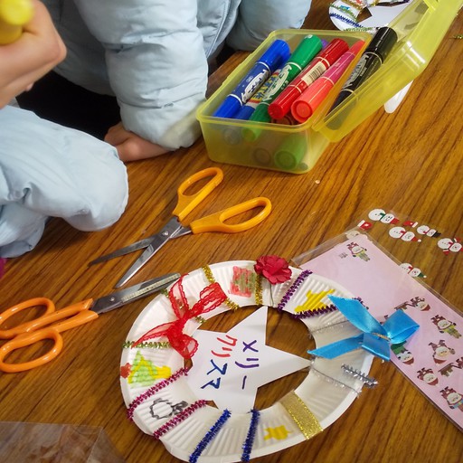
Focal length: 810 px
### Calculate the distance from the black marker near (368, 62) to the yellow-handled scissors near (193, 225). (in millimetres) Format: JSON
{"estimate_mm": 230}

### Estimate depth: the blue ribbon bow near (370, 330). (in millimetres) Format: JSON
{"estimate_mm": 618}

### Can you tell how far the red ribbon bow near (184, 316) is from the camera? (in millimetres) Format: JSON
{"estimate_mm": 664}

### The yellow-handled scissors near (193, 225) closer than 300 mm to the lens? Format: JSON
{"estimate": false}

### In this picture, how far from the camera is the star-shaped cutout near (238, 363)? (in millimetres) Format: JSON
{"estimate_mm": 638}

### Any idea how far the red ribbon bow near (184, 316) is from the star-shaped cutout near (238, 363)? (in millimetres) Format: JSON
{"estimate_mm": 61}

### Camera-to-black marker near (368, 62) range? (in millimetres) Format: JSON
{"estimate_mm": 775}

